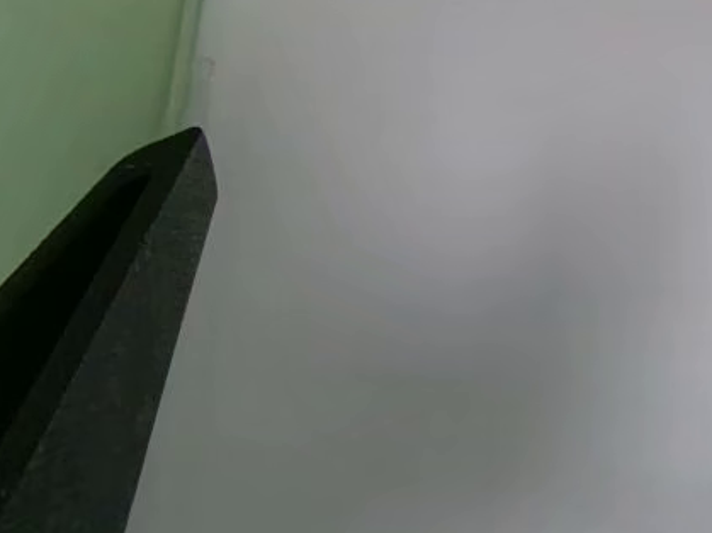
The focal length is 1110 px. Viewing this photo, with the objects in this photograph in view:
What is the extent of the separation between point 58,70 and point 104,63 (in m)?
0.011

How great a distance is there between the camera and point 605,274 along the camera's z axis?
26.3 centimetres

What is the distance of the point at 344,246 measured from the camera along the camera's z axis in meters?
0.270

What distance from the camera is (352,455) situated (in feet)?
0.844

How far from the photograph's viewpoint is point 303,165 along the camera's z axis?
0.277 m

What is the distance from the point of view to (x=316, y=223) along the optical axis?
272 millimetres

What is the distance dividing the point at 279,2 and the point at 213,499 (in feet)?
0.410

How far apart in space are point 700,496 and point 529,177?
87mm

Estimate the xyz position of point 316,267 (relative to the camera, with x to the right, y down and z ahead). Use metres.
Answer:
(-0.008, 0.000, 0.270)

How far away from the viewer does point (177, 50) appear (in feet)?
0.933

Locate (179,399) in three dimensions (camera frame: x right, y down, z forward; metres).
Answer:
(-0.039, 0.030, 0.264)

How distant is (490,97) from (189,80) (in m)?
0.075

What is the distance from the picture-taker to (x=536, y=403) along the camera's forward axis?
256 mm

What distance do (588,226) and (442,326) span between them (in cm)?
4.4

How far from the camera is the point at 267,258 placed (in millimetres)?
271

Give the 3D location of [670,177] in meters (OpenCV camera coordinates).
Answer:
(0.079, -0.022, 0.268)

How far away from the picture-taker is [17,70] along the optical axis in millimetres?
287
